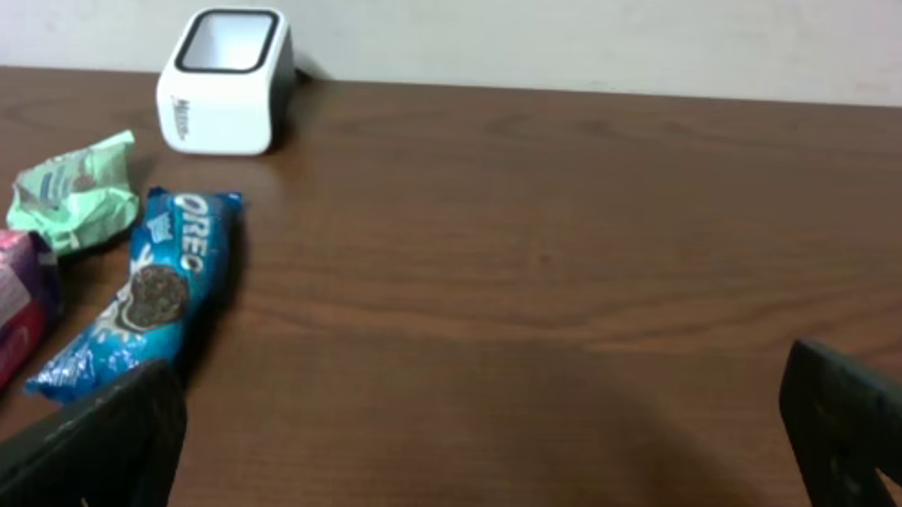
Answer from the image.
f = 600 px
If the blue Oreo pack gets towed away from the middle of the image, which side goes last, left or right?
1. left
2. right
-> 2.
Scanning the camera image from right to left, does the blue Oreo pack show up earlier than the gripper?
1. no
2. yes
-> 1.
